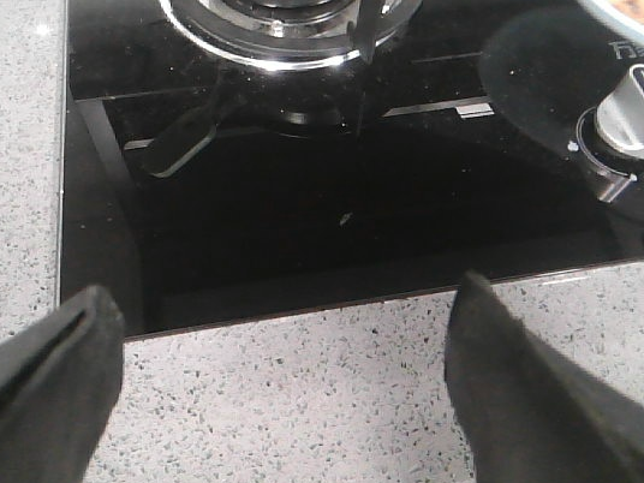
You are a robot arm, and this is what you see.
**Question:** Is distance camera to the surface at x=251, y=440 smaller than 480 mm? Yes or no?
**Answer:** Yes.

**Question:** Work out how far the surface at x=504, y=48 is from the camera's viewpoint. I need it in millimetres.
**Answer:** Roughly 376 mm.

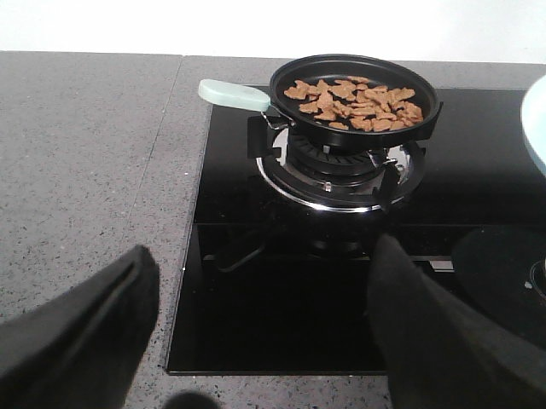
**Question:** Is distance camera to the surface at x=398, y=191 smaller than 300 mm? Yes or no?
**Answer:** No.

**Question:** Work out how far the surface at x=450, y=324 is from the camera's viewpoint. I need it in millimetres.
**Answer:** Roughly 81 mm.

